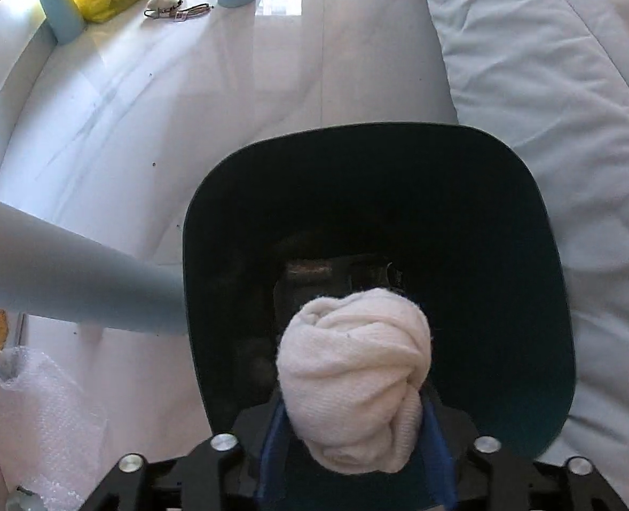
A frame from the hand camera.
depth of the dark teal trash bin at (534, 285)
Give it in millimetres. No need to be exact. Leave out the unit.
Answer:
193
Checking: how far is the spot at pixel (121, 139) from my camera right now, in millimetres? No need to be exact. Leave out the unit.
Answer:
468
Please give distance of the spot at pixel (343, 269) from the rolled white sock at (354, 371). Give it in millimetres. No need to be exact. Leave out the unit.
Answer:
333
